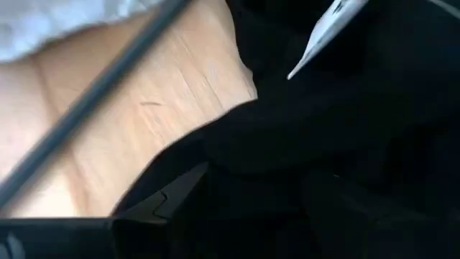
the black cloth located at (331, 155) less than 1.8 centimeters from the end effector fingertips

no

